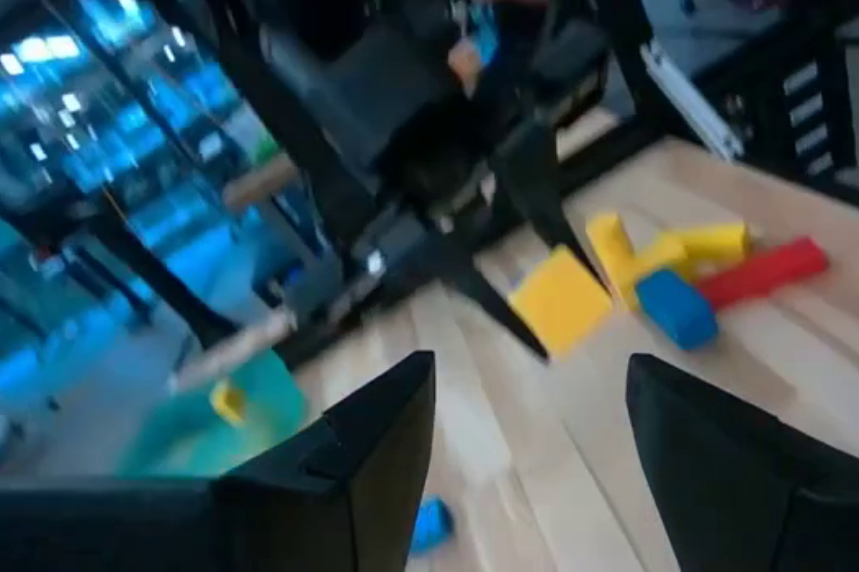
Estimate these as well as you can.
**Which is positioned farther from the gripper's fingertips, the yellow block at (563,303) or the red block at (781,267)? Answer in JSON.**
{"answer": "red block"}

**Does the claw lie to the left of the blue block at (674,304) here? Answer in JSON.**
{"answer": true}

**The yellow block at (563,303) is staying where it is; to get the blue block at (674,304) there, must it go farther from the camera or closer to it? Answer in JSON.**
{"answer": "closer"}

